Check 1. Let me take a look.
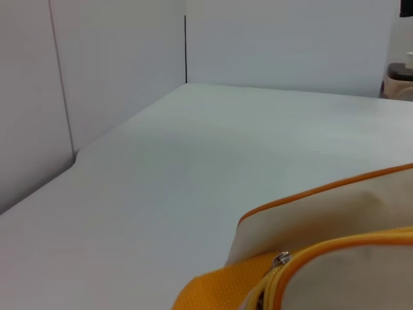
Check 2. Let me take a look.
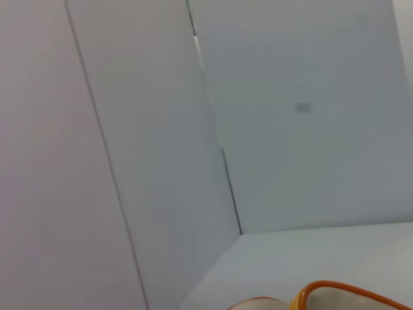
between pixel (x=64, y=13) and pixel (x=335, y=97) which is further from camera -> Pixel (x=335, y=97)
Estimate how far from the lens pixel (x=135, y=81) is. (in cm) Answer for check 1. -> 68.9 centimetres
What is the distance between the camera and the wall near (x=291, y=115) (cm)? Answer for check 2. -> 86.6 centimetres
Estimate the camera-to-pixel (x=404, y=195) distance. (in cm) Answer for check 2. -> 79.7 centimetres
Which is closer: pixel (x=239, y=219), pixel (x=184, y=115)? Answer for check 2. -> Pixel (x=184, y=115)
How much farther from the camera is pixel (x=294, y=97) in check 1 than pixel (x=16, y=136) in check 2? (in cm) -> 34.9 centimetres
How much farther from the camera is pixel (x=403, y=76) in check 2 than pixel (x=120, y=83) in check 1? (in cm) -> 12.2 centimetres
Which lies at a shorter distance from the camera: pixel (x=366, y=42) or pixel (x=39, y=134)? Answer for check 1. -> Pixel (x=39, y=134)
